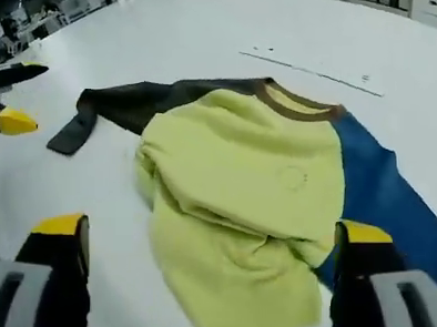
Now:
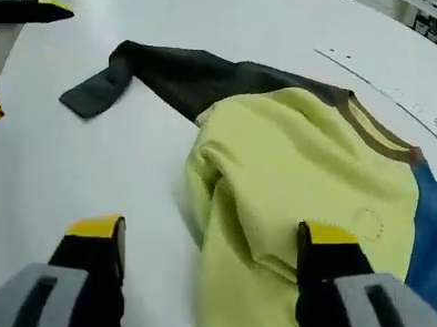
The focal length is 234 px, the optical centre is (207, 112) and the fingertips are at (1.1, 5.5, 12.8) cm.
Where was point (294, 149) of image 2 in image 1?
[214, 135]
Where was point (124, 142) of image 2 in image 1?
[98, 164]
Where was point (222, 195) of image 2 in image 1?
[158, 176]
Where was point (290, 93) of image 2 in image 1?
[212, 95]
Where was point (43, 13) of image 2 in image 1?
[28, 73]
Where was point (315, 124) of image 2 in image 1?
[235, 113]
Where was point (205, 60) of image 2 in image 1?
[145, 88]
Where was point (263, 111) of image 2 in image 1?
[189, 115]
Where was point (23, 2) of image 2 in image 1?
[13, 69]
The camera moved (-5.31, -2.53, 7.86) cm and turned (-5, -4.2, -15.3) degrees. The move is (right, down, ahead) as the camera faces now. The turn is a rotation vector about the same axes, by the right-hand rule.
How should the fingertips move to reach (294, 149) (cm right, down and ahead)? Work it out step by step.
In image 1: (214, 135)
Lens distortion: too large to triangulate
Depth by eye ~ 20.1 cm
Right of the camera ~ 7.9 cm
Down from the camera ~ 3.4 cm
Offset = (right, down, depth) - fingertips = (7.9, 3.4, 20.1) - (1.1, 5.5, 12.8) = (6.8, -2.1, 7.3) cm
If I closed now, would that point be between the fingertips? no
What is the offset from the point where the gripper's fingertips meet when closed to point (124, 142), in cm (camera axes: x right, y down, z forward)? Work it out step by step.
In image 1: (98, 164)
Lens distortion: large, but it has little effect on this depth
Corrected for the turn = (98, 164) rotated by (5, 4.2, 15.3) degrees = (112, 115)
Disparity in y = 115 - 142 = -27 px
Pixels from centre = 115 - 112 = 3 px
Depth = (focal length * move down - pixels from centre * move ahead) / disparity = (234 * (-2.53) - 3 * 7.86) / (-27) = (-592.02 - 23.58) / (-27) = -615.6 / (-27) = 22.8 cm
Right of the camera ~ -8.5 cm
Down from the camera ~ 3.1 cm
Offset = (right, down, depth) - fingertips = (-8.5, 3.1, 22.8) - (1.1, 5.5, 12.8) = (-9.6, -2.4, 10.0) cm
If I closed now, would that point be between the fingertips? no
